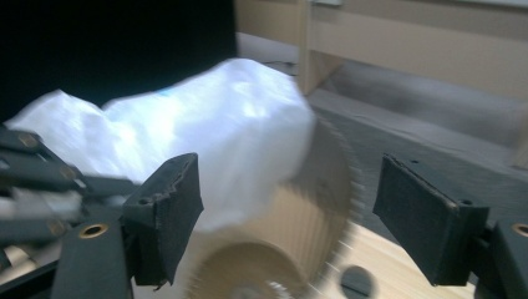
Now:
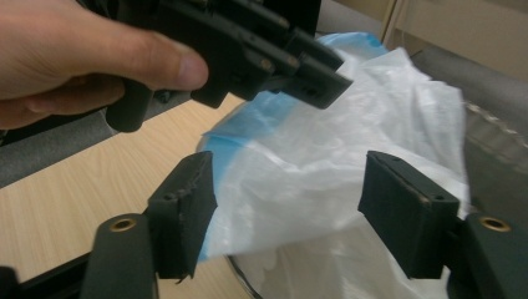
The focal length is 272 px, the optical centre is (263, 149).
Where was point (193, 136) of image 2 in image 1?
hidden
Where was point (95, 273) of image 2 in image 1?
on the gripper
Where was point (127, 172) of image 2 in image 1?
hidden
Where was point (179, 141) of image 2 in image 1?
hidden
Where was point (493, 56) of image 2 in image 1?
[393, 60]
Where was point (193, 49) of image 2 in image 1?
out of view
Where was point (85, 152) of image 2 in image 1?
out of view
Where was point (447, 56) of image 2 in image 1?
[363, 66]
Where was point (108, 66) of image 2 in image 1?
out of view
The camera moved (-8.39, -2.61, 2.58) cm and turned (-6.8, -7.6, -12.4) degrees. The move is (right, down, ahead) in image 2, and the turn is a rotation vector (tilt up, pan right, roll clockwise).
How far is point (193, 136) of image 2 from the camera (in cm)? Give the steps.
In image 1: hidden, so can't triangulate
Depth by eye: about 52.6 cm
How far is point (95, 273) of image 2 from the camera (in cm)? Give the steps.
In image 1: it moves with the camera, so can't triangulate
Depth by eye: about 4.9 cm
